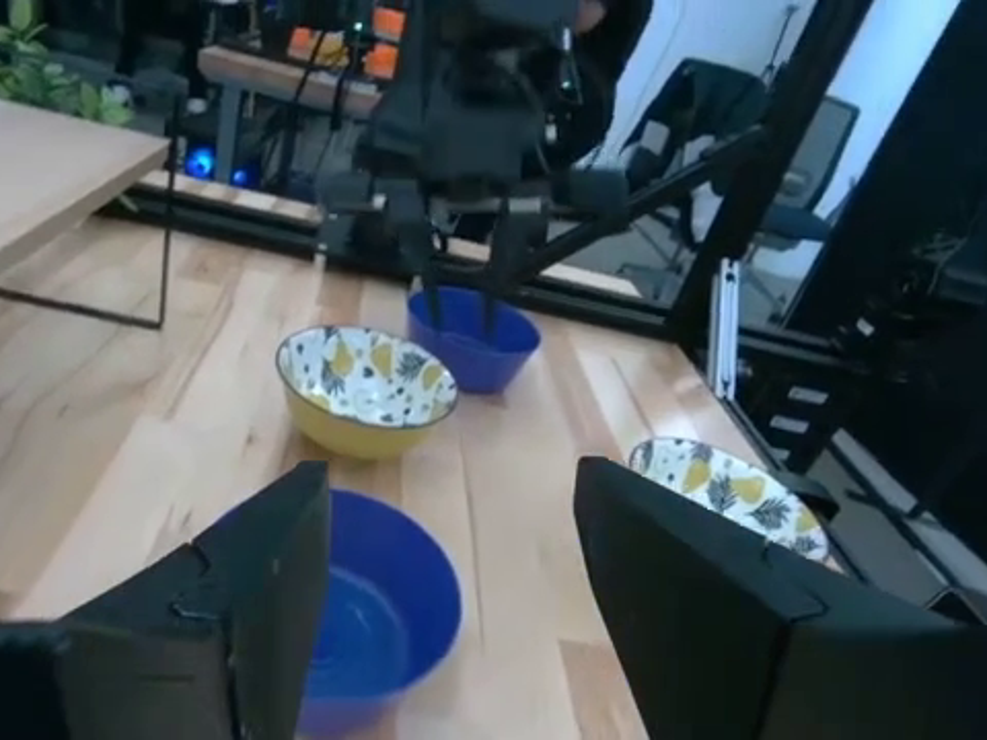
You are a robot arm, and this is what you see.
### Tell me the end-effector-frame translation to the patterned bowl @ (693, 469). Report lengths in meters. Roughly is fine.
0.20 m right, then 0.17 m down, then 0.32 m forward.

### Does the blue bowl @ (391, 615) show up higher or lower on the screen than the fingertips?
Lower.

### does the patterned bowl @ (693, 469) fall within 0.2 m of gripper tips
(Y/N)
N.

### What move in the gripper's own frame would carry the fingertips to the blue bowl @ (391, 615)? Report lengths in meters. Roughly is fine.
0.01 m left, then 0.18 m down, then 0.18 m forward.

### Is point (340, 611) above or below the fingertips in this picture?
Below.

